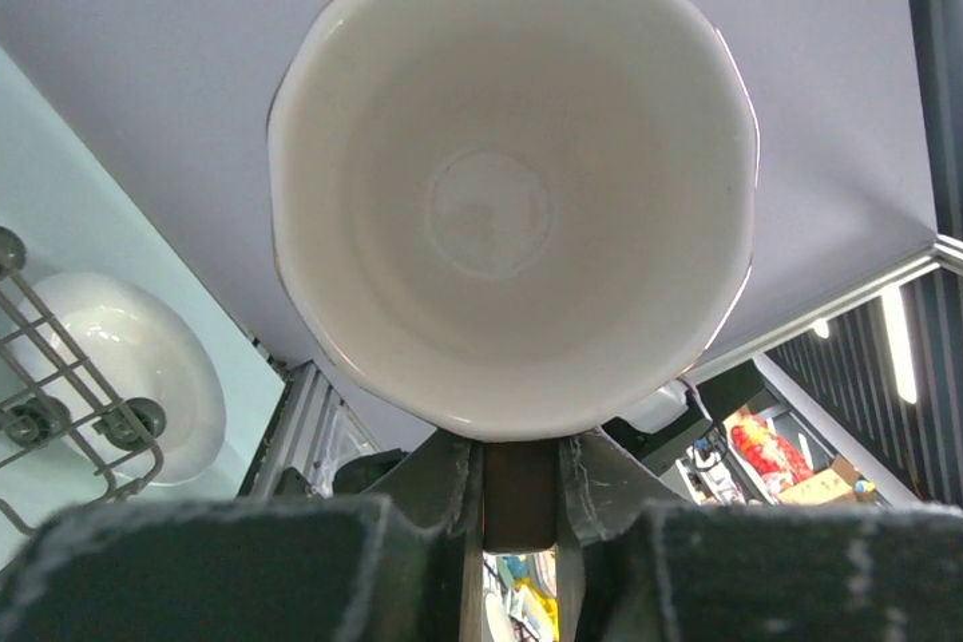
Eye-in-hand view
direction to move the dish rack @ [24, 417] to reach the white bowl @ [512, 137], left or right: right
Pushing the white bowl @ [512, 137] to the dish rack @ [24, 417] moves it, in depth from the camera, farther
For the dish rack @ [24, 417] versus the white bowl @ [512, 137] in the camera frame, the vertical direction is down.
